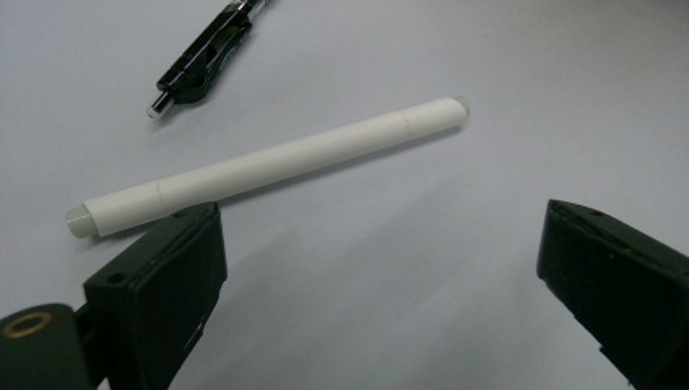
point (x=259, y=199) camera distance = 13 centimetres.
the table at (x=502, y=104) / the black pen at (x=202, y=56) distance = 13 centimetres.
measured depth of the table at (x=502, y=104) = 16 centimetres.
Euclidean distance point (x=571, y=38) to the white pen at (x=268, y=166) = 17 centimetres.
the black pen at (x=202, y=56) depth estimate = 14 centimetres.
point (x=663, y=335) ↔ point (x=140, y=121) distance = 17 centimetres.
depth at the white pen at (x=268, y=166) = 13 centimetres.
